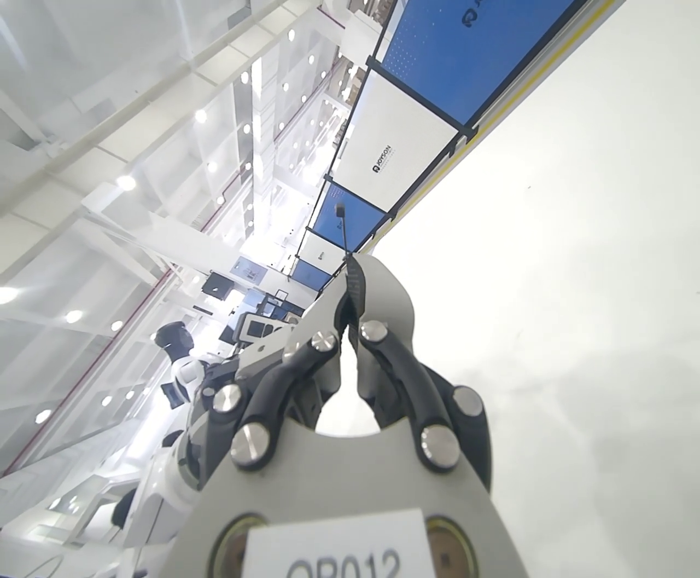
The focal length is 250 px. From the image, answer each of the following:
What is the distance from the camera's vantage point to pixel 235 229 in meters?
5.265

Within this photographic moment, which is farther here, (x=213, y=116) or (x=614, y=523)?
(x=213, y=116)

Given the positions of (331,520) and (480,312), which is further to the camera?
(480,312)

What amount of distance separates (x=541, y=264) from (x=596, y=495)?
0.503ft

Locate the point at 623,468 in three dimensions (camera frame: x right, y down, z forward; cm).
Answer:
(11.9, 9.2, 11.3)

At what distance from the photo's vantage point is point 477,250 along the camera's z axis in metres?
0.302

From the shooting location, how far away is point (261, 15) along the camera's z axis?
3.678 m

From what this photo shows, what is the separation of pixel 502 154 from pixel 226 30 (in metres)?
5.123

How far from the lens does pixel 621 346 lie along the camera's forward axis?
0.136m

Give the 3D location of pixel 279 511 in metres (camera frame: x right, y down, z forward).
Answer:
(-0.019, 0.050, 0.051)

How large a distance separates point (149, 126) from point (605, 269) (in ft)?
13.469

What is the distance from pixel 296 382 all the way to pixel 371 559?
0.042m

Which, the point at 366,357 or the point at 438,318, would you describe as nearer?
the point at 366,357

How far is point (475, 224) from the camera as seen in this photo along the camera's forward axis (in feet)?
1.097

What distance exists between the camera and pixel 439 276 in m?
0.355

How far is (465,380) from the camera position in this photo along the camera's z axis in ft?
0.745

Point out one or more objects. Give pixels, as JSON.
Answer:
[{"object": "black plastic zip tie", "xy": [344, 231]}]

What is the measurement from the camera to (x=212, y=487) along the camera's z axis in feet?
0.176
